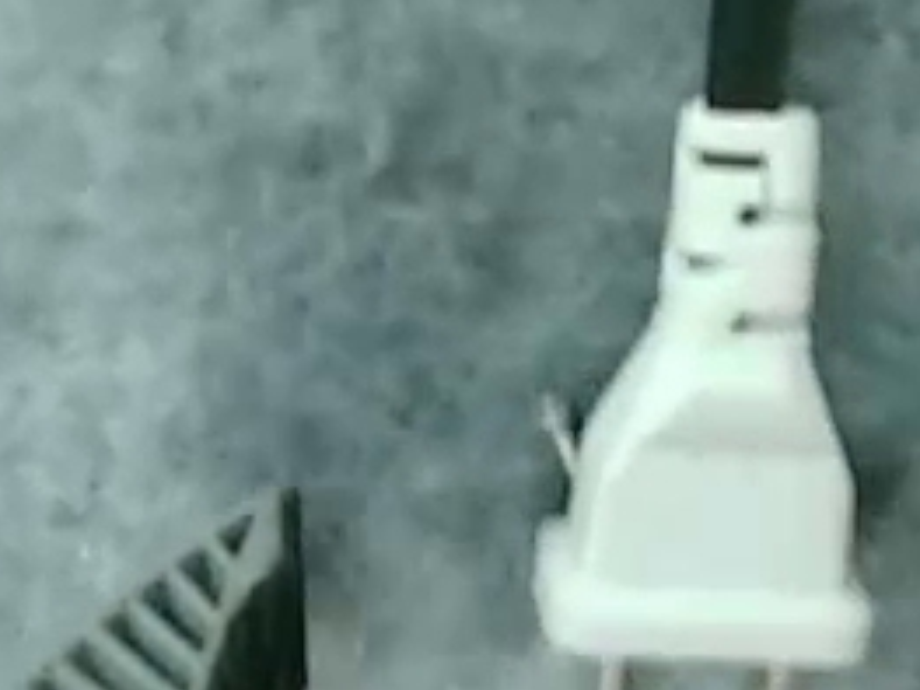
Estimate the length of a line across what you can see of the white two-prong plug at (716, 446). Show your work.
Real span ≈ 2.0 cm
Edges: (568, 463), (836, 434)
Apparent span = √((836 - 568)² + (463 - 434)²) = 270 px
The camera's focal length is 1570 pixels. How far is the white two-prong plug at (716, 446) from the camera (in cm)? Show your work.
Depth = focal length · real span / apparent span = 1570 · 2.0 / 270 = 11.6 cm
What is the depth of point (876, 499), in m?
0.12
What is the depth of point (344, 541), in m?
0.12
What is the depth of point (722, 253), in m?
0.11
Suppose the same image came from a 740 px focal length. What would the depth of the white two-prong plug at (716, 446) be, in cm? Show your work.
Depth = focal length · real span / apparent span = 740 · 2.0 / 270 = 5.5 cm
